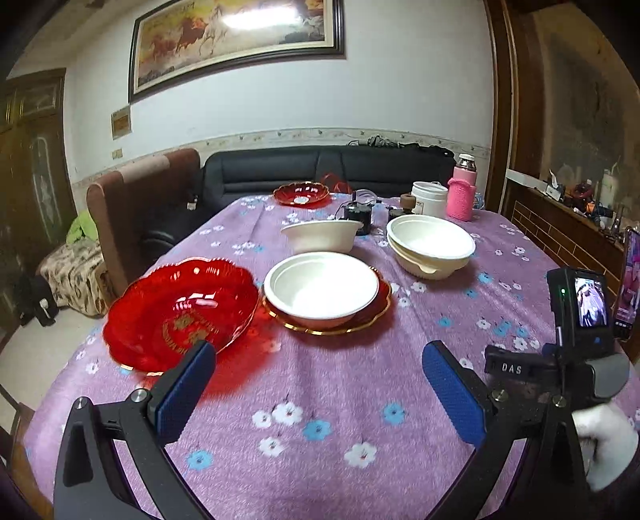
Camera-to-point (266, 304) range? Answer: 280 mm.
Camera-to-point (354, 250) range? Answer: 447 mm.
Camera-to-point (295, 346) range? Answer: 263 mm.
Camera-to-point (261, 423) range? Answer: 182 mm.
Camera-to-point (136, 191) range? Answer: 1051 mm.
Camera-to-point (498, 209) range? Answer: 1421 mm.
Let me know the depth of point (285, 376). Answer: 228 mm.
